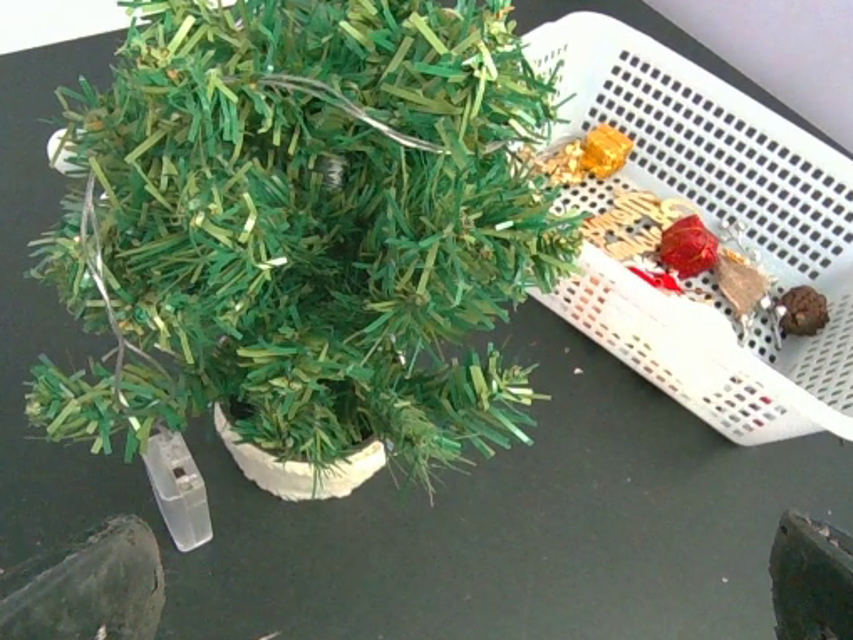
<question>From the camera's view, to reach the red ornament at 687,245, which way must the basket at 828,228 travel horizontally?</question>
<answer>left</answer>
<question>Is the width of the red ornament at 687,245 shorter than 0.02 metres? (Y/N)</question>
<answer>N</answer>
